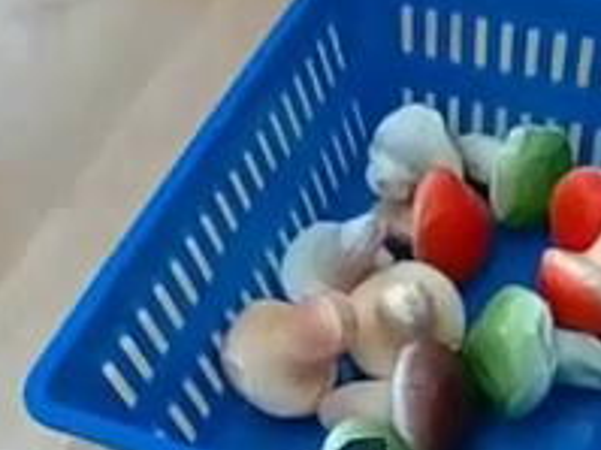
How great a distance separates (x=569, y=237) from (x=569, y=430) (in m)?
0.049

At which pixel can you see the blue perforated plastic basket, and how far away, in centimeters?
(240,255), 23.8 centimeters

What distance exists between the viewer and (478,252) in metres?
0.250

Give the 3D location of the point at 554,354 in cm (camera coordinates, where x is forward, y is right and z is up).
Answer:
(21.1, 5.6, -2.9)

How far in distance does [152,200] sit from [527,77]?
108mm

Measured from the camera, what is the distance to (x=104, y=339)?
0.654 ft

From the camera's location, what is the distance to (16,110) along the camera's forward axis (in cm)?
33.4

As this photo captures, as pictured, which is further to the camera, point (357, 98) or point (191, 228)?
point (357, 98)

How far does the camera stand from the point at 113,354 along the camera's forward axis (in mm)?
202

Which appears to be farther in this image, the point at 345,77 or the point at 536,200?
the point at 345,77

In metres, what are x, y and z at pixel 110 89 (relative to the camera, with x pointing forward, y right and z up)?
(0.335, -0.061, 0.043)

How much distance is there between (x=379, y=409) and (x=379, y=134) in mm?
85

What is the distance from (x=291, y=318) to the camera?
8.93 inches

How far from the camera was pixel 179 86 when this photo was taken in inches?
13.05

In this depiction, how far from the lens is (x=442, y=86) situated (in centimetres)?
27.4

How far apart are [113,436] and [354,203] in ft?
0.386

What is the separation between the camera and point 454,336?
22.6 centimetres
